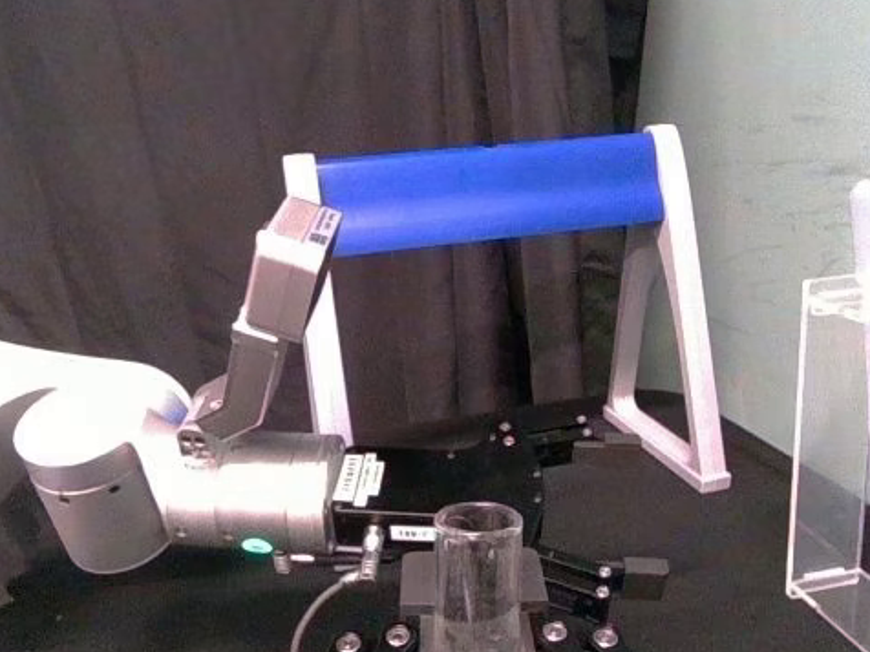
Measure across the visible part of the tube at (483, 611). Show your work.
Physical size ≈ 1.8 cm
Opposite edges: (434, 611), (521, 611)
Size in pixels = 521 − 434 = 87 px
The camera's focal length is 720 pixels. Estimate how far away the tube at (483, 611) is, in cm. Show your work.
Depth = focal length × physical size ÷ size in pixels = 720 × 1.8 ÷ 87 = 14.9 cm
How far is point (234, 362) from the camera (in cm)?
28.7
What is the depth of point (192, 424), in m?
0.32
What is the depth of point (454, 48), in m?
0.99
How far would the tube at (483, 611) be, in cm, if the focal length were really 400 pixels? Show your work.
Depth = focal length × physical size ÷ size in pixels = 400 × 1.8 ÷ 87 = 8.3 cm
